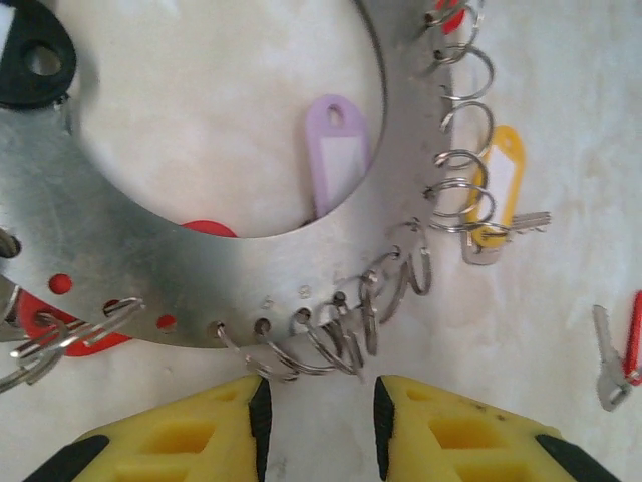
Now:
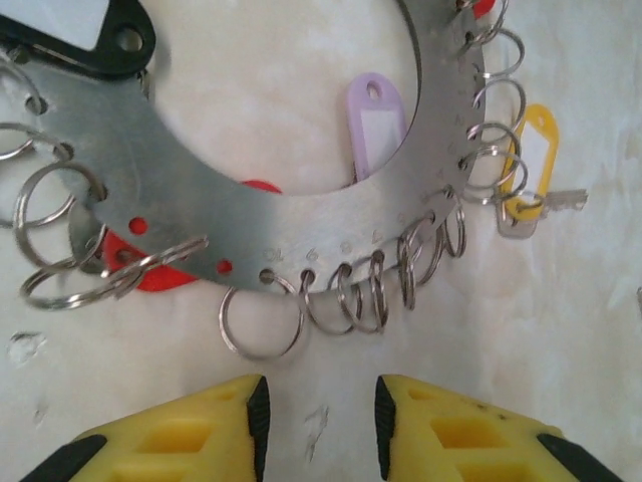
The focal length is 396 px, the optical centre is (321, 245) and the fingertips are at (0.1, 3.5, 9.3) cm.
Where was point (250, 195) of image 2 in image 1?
[196, 240]
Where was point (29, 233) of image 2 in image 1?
out of view
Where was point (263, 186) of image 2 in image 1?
[211, 227]
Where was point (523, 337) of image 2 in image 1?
[485, 364]
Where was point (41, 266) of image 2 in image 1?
out of view
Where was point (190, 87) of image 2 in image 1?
[123, 114]
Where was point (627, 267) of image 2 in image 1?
[585, 286]
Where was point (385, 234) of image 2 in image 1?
[347, 274]
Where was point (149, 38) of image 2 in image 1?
[69, 59]
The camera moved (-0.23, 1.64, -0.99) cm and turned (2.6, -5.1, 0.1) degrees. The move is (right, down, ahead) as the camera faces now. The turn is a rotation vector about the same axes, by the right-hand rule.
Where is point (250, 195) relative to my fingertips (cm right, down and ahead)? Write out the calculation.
Same point in image 1: (196, 240)
Lens distortion: small
Corrected for the turn = (196, 240) rotated by (-2.6, 5.1, -0.1) degrees = (234, 258)
Shift in y = 258 - 195 = 63 px
Pixels from centre = 258 - 245 = 13 px
Depth = (focal length * move down - pixels from centre * move ahead) / shift = (396 * 1.64 - 13 * (-0.99)) / 63 = (649.44 - (-12.87)) / 63 = 662.31 / 63 = 10.5 cm
Right of the camera = (x - centre x) * depth / focal length = (250 - 321) * 10.5 / 396 = -1.9 cm
Down from the camera = (y - centre y) * depth / focal length = (195 - 245) * 10.5 / 396 = -1.3 cm
Offset = (right, down, depth) - fingertips = (-1.9, -1.3, 10.5) - (0.1, 3.5, 9.3) = (-2.0, -4.8, 1.2) cm
Between the fingers? no
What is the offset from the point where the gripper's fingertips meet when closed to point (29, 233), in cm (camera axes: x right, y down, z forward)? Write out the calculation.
Same point in image 1: out of view, so can't triangulate
Depth by eye ≈ 9.0 cm
Right of the camera = (x - centre x) * depth / focal length = (29 - 321) * 9.0 / 396 = -6.6 cm
Down from the camera = (y - centre y) * depth / focal length = (233 - 245) * 9.0 / 396 = -0.3 cm
Offset = (right, down, depth) - fingertips = (-6.6, -0.3, 9.0) - (0.1, 3.5, 9.3) = (-6.7, -3.8, -0.3) cm
Between the fingers? no
